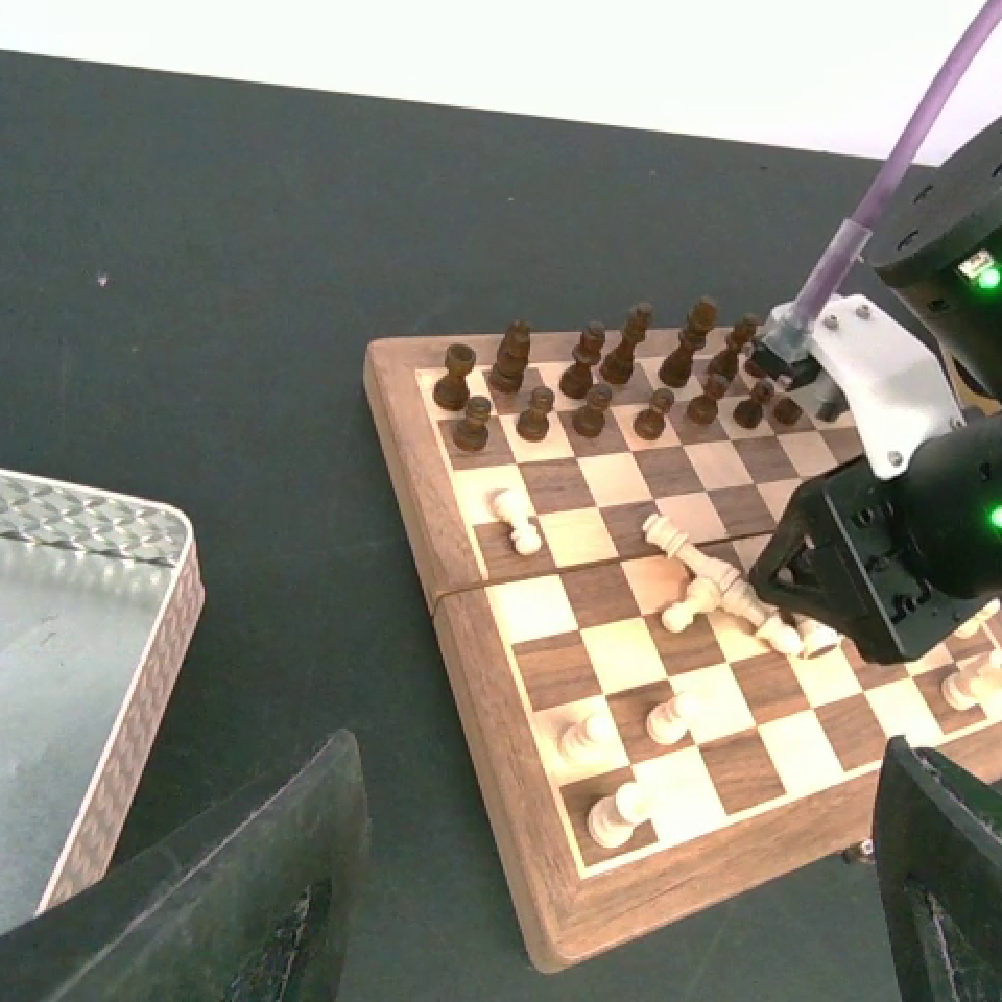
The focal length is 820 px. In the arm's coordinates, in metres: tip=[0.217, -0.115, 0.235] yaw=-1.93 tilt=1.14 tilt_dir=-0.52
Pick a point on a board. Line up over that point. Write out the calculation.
Board: at (541, 852)
Where the gripper would land: below the image
Offset right in the image ≈ 0.038 m
Offset up in the image ≈ 0.049 m
Image right, in the arm's axes = (cos(yaw), sin(yaw)) = (cos(-1.93), sin(-1.93)) = (-0.352, -0.936)
Image up, in the arm's axes = (-sin(yaw), cos(yaw)) = (0.936, -0.352)
Move = offset right × image right + offset up × image up = 0.038 × (-0.352, -0.936) + 0.049 × (0.936, -0.352) = (0.032, -0.053) m
New position = tip + move = (0.217, -0.115) + (0.032, -0.053) = (0.249, -0.168) m
Length of the move = √(0.032² + (-0.053)²) = 0.062 m
Lined up before moving (within 0.02 m)? 0.062 ≥ 0.02, so no
